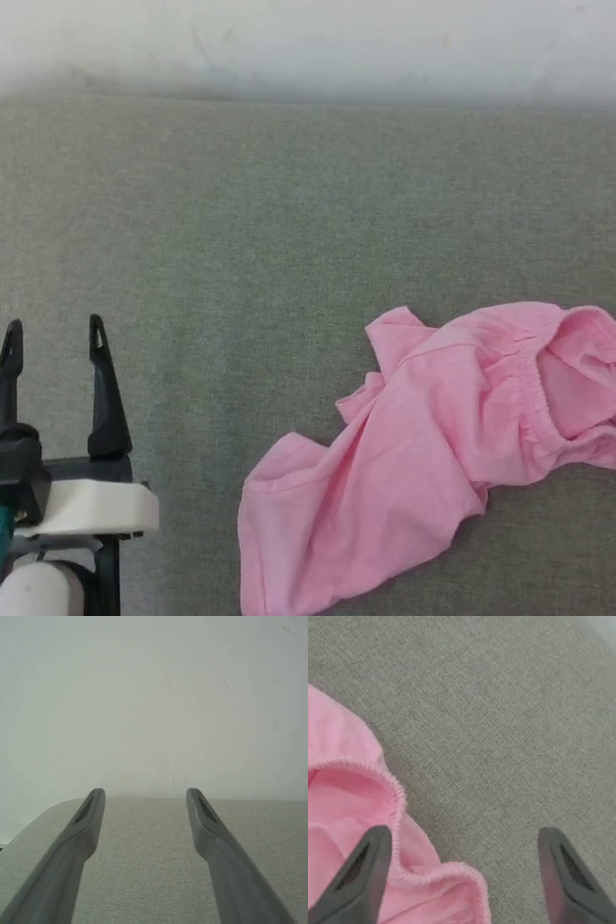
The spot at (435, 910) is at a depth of 0.173 m.
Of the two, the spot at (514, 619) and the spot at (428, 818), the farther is the spot at (514, 619).
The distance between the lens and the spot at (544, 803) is 0.250 m.
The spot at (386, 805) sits 0.175 m from the camera.
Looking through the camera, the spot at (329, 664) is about 0.234 m away.
